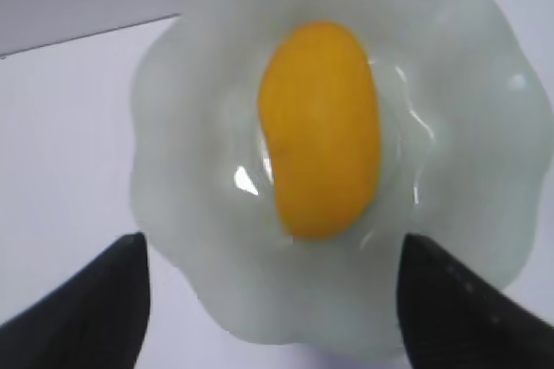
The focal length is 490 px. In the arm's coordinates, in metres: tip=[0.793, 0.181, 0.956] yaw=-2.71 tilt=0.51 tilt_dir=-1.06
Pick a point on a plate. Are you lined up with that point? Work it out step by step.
Plate: pixel (461, 97)
Going straight down, the gripper lands at: (278, 233)
Gap right in the picture ≈ 0.100 m
Gap up in the picture ≈ 0.075 m
Picture right, in the arm's axes = (cos(yaw), sin(yaw)) = (cos(-2.71), sin(-2.71)) = (-0.908, -0.418)
Picture up, in the arm's axes = (-sin(yaw), cos(yaw)) = (0.418, -0.908)
Move = gap right × picture right + gap up × picture up = 0.100 × (-0.908, -0.418) + 0.075 × (0.418, -0.908) = (-0.059, -0.110) m
New position = tip + move = (0.793, 0.181) + (-0.059, -0.110) = (0.734, 0.071) m
Distance to move = √((-0.059)² + (-0.110)²) = 0.125 m
Lined up (within 0.02 m)? 0.125 ≥ 0.02, so no
